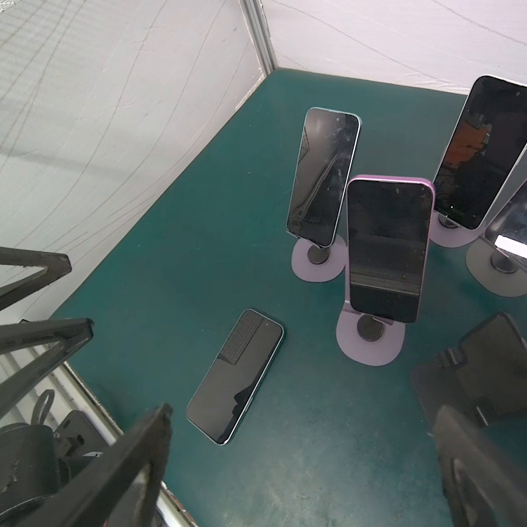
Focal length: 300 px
Input: Looking through the wrist camera, on which side of the gripper would you find the purple-edged phone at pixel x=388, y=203: right or left? Answer in JSON.
Output: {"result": "right"}
Input: If the gripper sweeps from the far left of the camera view to the far right, does it pass the purple-edged phone before or after passing its current position? Answer in JSON.
Output: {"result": "after"}
